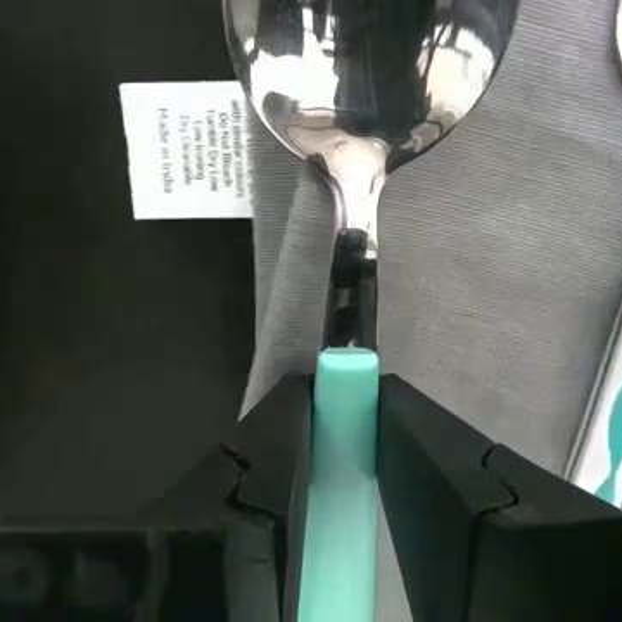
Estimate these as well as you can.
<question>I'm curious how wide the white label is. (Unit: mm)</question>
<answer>23mm</answer>
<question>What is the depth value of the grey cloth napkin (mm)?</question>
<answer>99mm</answer>
